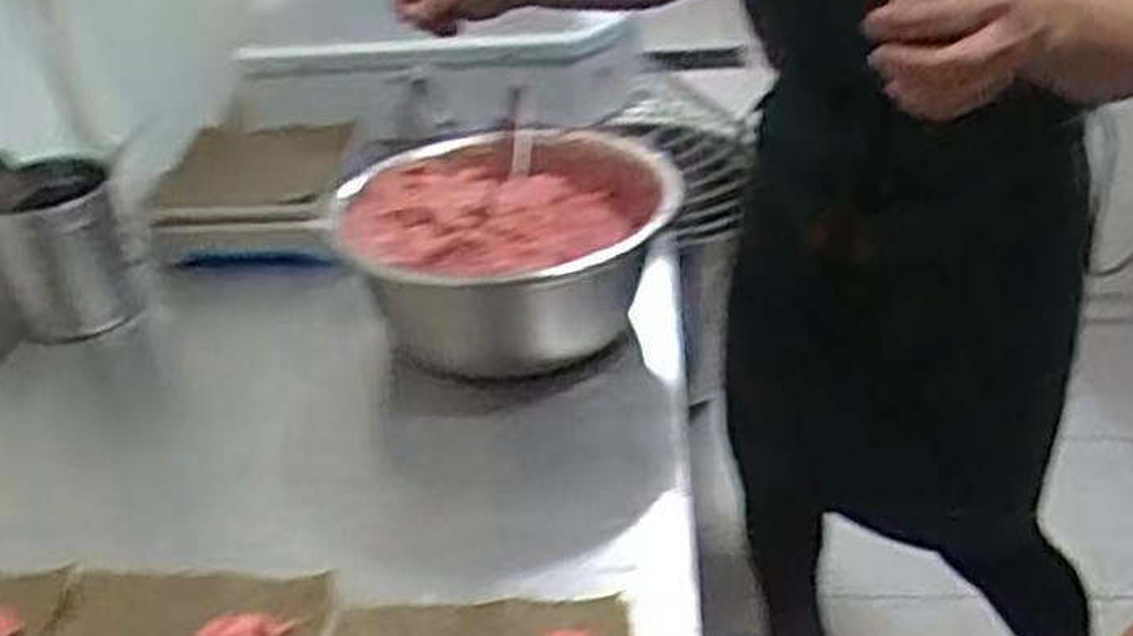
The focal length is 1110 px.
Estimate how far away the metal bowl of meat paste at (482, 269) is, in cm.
96.9
